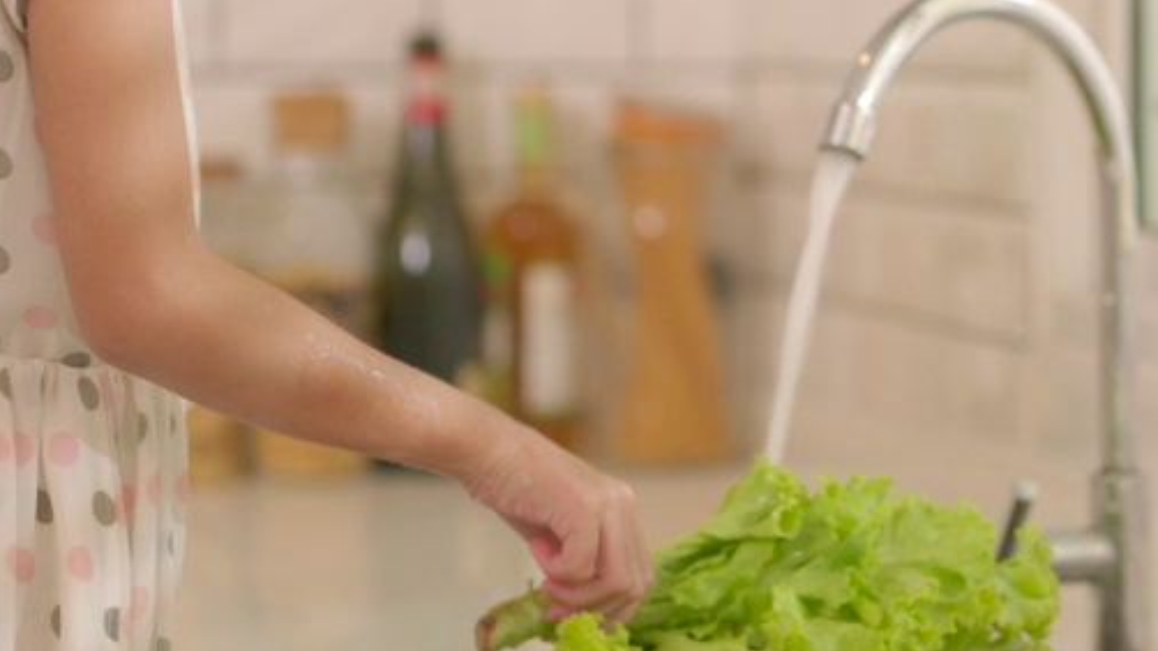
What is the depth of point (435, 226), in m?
2.21
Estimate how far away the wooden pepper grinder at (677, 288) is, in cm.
226.8
